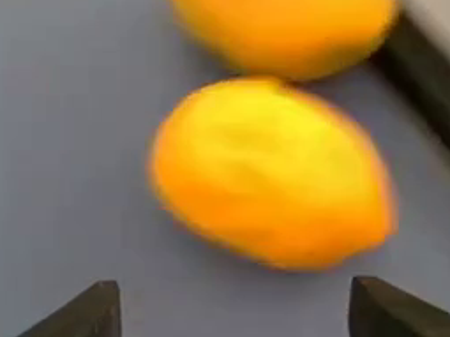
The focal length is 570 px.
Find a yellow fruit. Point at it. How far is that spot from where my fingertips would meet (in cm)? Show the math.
Where the fingertips would meet: pixel (228, 309), depth ≈ 10.9 cm
Yellow fruit: pixel (269, 177), depth ≈ 16.4 cm
Forward = object depth − fingertip depth = 16.4 − 10.9 = 5.5 cm
Right of the fingertips ≈ 1.7 cm
Down from the fingertips ≈ -2.8 cm
Total distance = √(forward² + right² + down²) = √(5.5² + 1.7² + (-2.8)²) = 6.4 cm
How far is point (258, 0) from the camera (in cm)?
19.4
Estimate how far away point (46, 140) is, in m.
0.231
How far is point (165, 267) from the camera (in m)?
0.202
